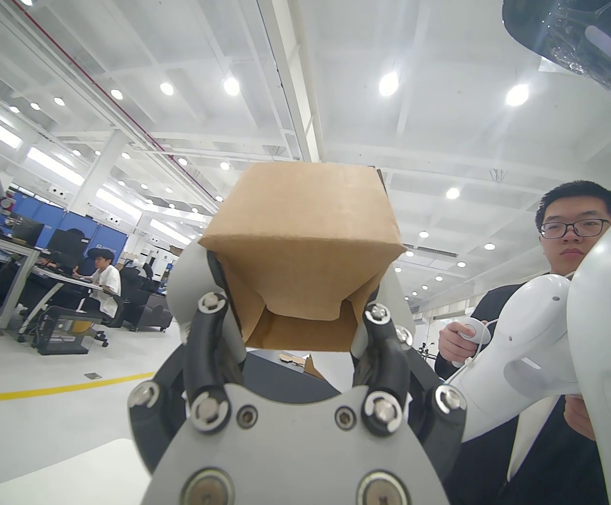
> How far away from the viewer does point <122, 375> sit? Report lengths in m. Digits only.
2.10
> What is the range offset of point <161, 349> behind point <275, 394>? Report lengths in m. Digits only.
2.19
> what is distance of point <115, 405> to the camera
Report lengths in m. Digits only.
1.61
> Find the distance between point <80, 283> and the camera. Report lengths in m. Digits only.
2.25
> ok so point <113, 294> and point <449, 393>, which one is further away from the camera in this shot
point <113, 294>
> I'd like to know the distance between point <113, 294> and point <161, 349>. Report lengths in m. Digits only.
1.12
